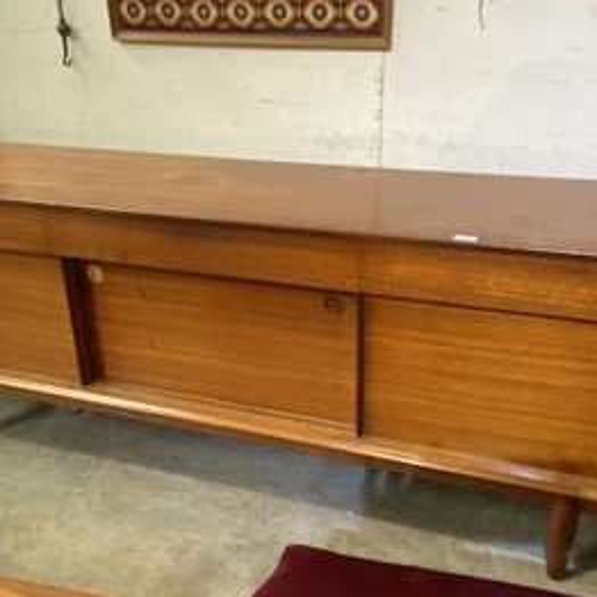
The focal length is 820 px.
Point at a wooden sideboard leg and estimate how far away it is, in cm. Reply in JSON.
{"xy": [561, 534], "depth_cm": 162.3}
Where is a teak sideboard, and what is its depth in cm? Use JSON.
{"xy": [342, 313], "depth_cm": 154.6}
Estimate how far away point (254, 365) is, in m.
1.671
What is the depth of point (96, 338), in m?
1.803
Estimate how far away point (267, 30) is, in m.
2.025
